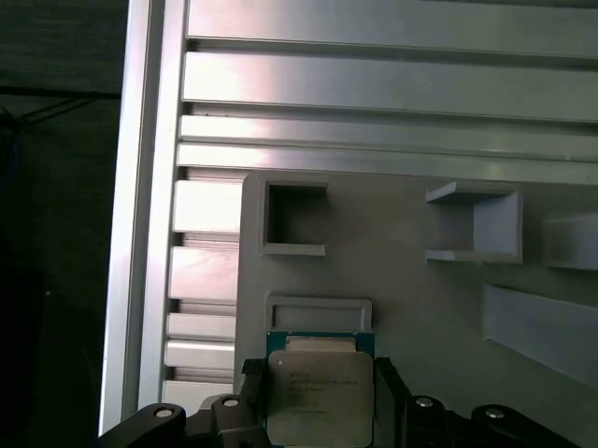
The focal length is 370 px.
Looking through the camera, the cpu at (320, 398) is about 15 cm away.
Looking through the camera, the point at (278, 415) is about 14 cm away.
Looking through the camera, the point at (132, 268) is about 22 cm away.
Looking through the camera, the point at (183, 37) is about 23 cm away.
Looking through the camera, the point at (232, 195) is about 22 cm away.
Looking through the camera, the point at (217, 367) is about 22 cm away.
